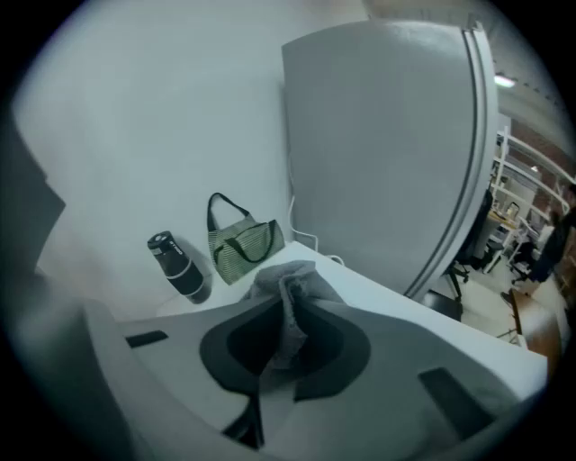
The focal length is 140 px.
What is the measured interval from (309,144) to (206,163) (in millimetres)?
324

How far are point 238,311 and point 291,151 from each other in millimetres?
493

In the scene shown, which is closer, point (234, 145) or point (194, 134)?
point (194, 134)

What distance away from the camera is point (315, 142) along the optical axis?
1.201 feet

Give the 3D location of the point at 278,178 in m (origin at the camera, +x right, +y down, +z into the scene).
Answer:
(-0.047, -0.222, 0.574)

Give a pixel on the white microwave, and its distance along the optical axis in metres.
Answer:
(382, 153), 0.277 metres

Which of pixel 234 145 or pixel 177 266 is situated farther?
pixel 234 145

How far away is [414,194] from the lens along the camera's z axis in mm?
277

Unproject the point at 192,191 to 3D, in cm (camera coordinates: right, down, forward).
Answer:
(-29.7, -11.6, 35.6)

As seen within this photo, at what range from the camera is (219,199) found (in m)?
0.43

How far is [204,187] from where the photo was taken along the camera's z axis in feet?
1.25

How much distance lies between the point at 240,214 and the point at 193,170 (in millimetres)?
222

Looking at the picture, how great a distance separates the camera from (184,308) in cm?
32.5

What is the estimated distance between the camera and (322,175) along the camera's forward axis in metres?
0.41

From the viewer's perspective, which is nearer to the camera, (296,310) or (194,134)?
(296,310)

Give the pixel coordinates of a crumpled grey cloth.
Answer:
(290, 293)

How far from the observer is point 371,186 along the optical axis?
34.3cm

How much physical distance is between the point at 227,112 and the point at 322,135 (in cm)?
30.9

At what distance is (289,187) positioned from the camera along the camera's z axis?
57.3 cm
